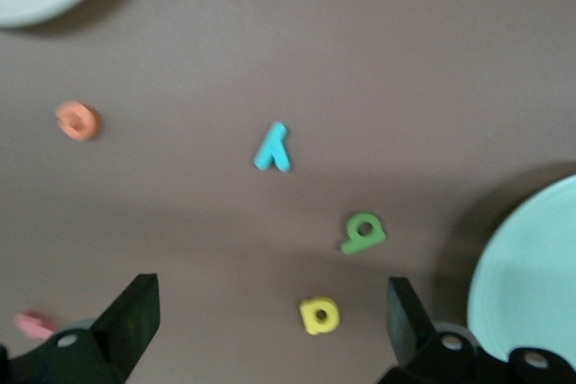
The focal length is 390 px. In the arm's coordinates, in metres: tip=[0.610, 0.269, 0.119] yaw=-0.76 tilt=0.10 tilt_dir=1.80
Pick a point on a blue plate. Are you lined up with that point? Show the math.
Blue plate: at (546, 282)
Where the gripper would land: (300, 215)
Offset right in the picture ≈ 0.173 m
Offset up in the picture ≈ -0.047 m
Picture right, in the arm's axes = (cos(yaw), sin(yaw)) = (cos(-0.76), sin(-0.76)) = (0.725, -0.689)
Picture up, in the arm's axes = (-sin(yaw), cos(yaw)) = (0.689, 0.725)
Move = offset right × picture right + offset up × picture up = 0.173 × (0.725, -0.689) + (-0.047) × (0.689, 0.725) = (0.093, -0.153) m
Target = tip + move = (0.610, 0.269) + (0.093, -0.153) = (0.703, 0.116) m
Length of the move = √(0.093² + (-0.153)²) = 0.179 m
Lined up (within 0.02 m)? 0.179 ≥ 0.02, so no
